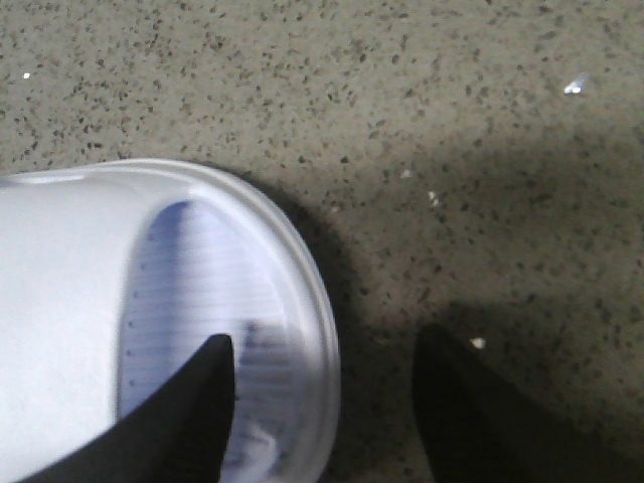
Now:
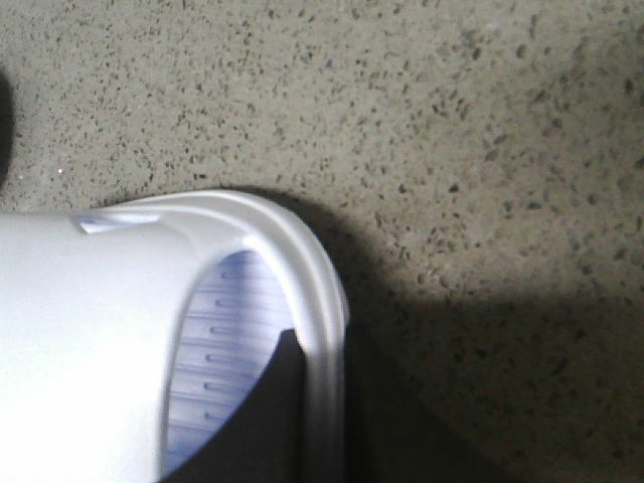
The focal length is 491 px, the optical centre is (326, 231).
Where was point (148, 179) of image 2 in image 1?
[30, 147]
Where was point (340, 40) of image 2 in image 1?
[249, 36]
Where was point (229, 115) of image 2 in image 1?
[133, 89]
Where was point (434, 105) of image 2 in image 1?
[329, 94]
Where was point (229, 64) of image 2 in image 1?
[136, 45]
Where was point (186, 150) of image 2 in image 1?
[80, 120]
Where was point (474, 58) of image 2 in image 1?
[361, 61]
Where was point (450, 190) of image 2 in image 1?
[341, 161]
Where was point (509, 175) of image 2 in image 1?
[387, 150]
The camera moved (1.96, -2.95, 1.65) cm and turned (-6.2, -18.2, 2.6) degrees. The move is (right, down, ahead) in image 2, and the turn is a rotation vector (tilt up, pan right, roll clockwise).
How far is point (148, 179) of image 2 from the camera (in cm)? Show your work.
Same point in image 1: (30, 147)
Lens distortion: small
With the camera's turn undone = (30, 147) rotated by (6.2, 18.2, -2.6) degrees = (206, 114)
Disparity in y = 114 - 179 = -65 px
Pixels from centre = 114 - 231 = -117 px
Depth = (focal length * move down - pixels from centre * move ahead) / disparity = (491 * (-2.95) - (-117) * 1.65) / (-65) = (-1448.45 - (-193.05)) / (-65) = -1255.4 / (-65) = 19.3 cm
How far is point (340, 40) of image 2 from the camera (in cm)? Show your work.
Same point in image 1: (249, 36)
Lens distortion: small
With the camera's turn undone = (249, 36) rotated by (6.2, 18.2, -2.6) degrees = (396, -28)
Disparity in y = -28 - 40 = -68 px
Pixels from centre = -28 - 231 = -259 px
Depth = (focal length * move down - pixels from centre * move ahead) / disparity = (491 * (-2.95) - (-259) * 1.65) / (-68) = (-1448.45 - (-427.35)) / (-68) = -1021.1 / (-68) = 15.0 cm
